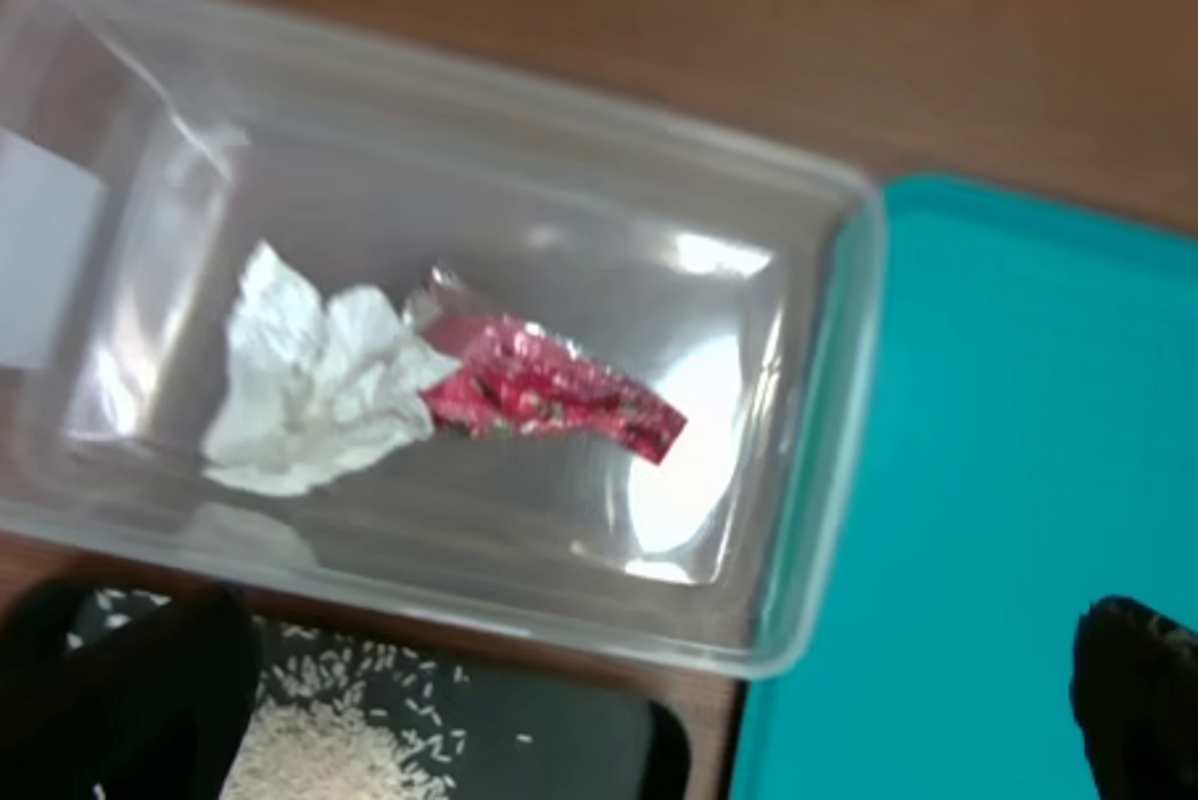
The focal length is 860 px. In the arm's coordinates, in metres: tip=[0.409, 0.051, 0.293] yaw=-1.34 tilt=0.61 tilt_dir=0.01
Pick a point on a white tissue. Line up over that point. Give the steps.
White tissue: at (336, 368)
Spot straight below the gripper: (569, 490)
Offset right in the picture ~ -0.094 m
Offset up in the picture ~ 0.050 m
Picture right, in the arm's axes = (cos(yaw), sin(yaw)) = (cos(-1.34), sin(-1.34)) = (0.229, -0.973)
Picture up, in the arm's axes = (-sin(yaw), cos(yaw)) = (0.973, 0.229)
Move = offset right * picture right + offset up * picture up = -0.094 * (0.229, -0.973) + 0.050 * (0.973, 0.229) = (0.027, 0.103) m
Goal = tip + move = (0.409, 0.051) + (0.027, 0.103) = (0.436, 0.154) m
Distance to move = sqrt(0.027**2 + 0.103**2) = 0.106 m
Lined up before moving (within 0.02 m)? 0.106 >= 0.02, so no
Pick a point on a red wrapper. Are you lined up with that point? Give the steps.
Red wrapper: at (529, 389)
Spot straight below the gripper: (569, 490)
Offset right in the picture ~ -0.019 m
Offset up in the picture ~ 0.043 m
Picture right, in the arm's axes = (cos(yaw), sin(yaw)) = (cos(-1.34), sin(-1.34)) = (0.229, -0.973)
Picture up, in the arm's axes = (-sin(yaw), cos(yaw)) = (0.973, 0.229)
Move = offset right * picture right + offset up * picture up = -0.019 * (0.229, -0.973) + 0.043 * (0.973, 0.229) = (0.037, 0.028) m
Goal = tip + move = (0.409, 0.051) + (0.037, 0.028) = (0.446, 0.079) m
Distance to move = sqrt(0.037**2 + 0.028**2) = 0.046 m
Lined up (within 0.02 m)? 0.046 >= 0.02, so no
